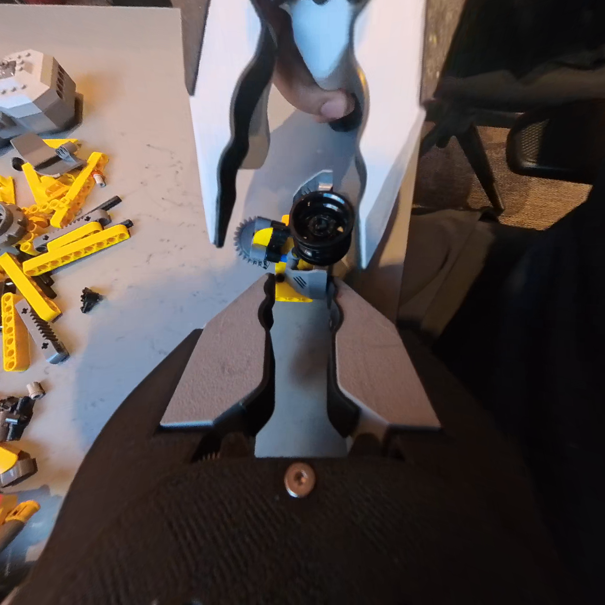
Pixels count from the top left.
How far does the camera sit from the spot at pixel (479, 128) (centimetres)? Leave out the unit. -> 100.8
Is the spot at pixel (117, 117) at less than 50 cm from the camera? (Y/N) -> Y
Distance of the spot at pixel (303, 53) from the lens (centimetres)? Leave out the unit. -> 12.5
Is it the spot at pixel (387, 338) or the spot at pixel (262, 534) that's closer to the camera? -> spot at pixel (262, 534)
